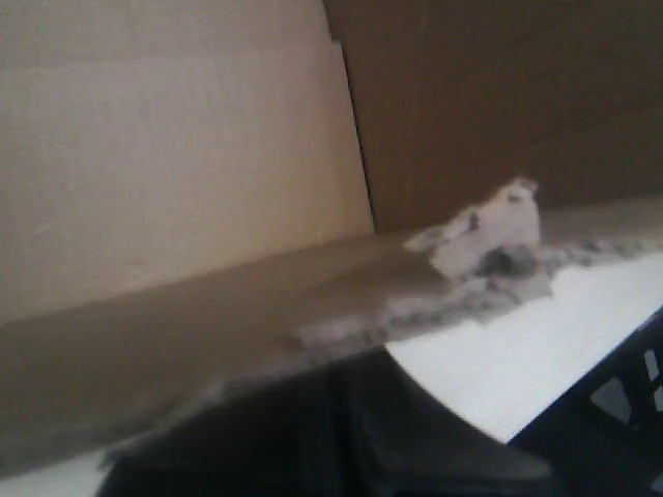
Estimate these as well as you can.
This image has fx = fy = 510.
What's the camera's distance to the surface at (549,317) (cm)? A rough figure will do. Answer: 32
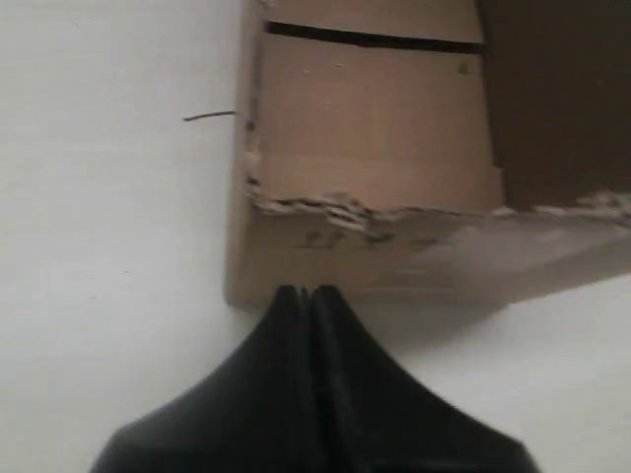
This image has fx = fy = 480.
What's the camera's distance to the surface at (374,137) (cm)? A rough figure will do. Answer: 36
